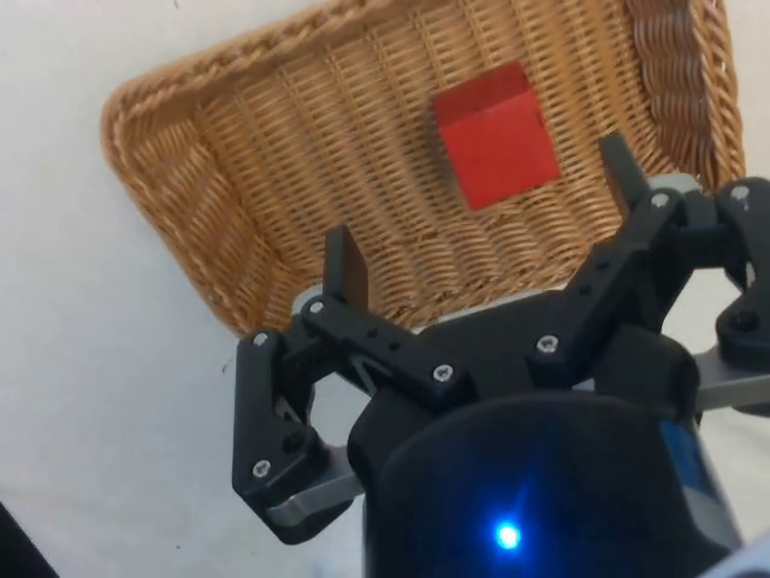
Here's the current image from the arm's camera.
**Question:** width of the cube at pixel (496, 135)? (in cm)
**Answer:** roughly 4.8 centimetres

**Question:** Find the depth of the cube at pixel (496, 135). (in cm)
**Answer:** roughly 35.7 centimetres

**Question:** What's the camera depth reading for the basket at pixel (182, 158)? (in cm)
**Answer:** roughly 40.5 centimetres

